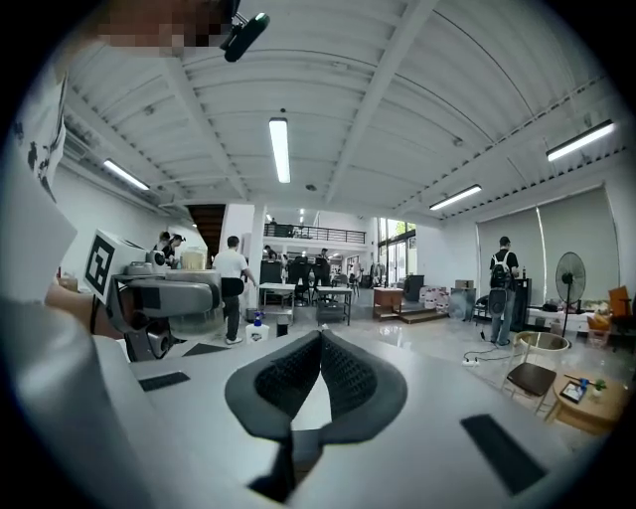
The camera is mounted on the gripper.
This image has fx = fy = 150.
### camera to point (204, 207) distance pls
Somewhere near 3797 millimetres.

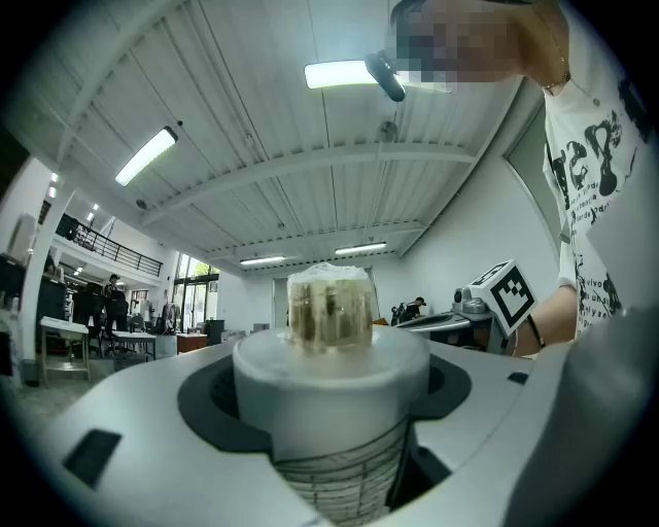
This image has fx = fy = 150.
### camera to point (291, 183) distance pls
Somewhere near 2182 millimetres.

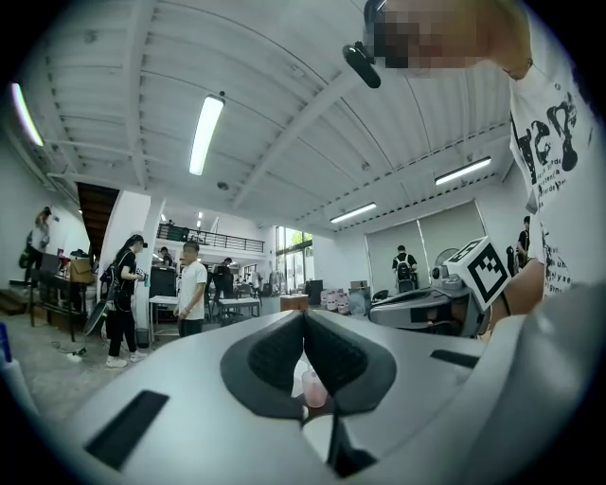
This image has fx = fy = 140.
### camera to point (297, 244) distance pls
Somewhere near 5706 millimetres.

